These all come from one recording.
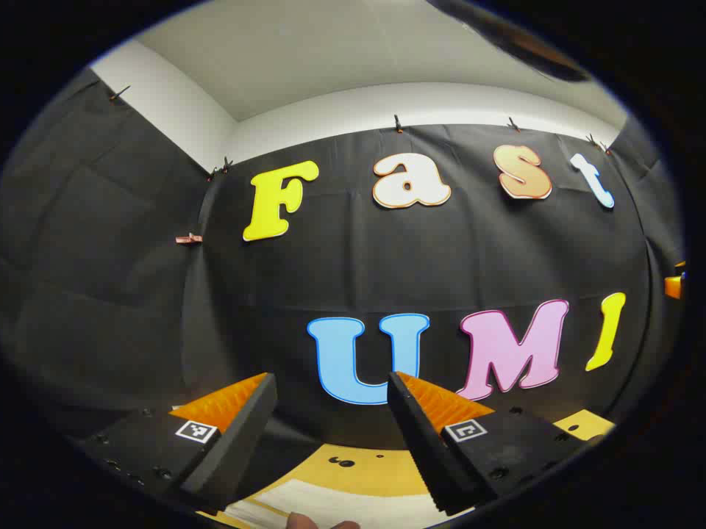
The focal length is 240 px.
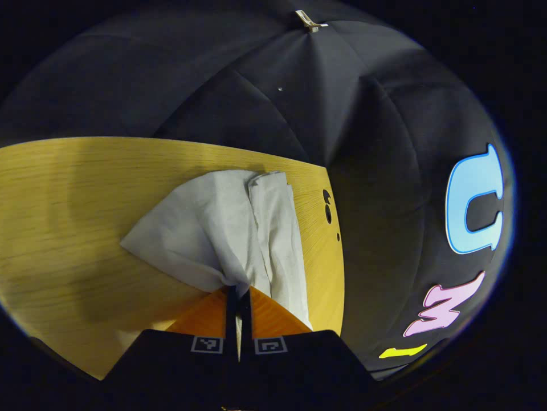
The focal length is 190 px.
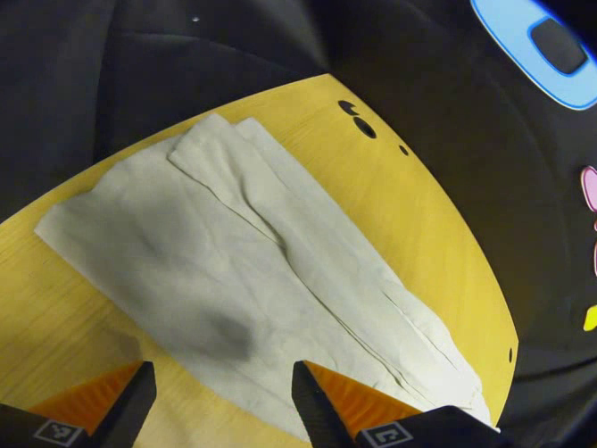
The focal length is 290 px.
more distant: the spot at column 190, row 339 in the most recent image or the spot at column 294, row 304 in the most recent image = The spot at column 294, row 304 in the most recent image.
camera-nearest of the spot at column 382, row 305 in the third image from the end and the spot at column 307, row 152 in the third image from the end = The spot at column 382, row 305 in the third image from the end.
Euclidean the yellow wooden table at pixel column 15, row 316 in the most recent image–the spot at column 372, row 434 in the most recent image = 182 millimeters.
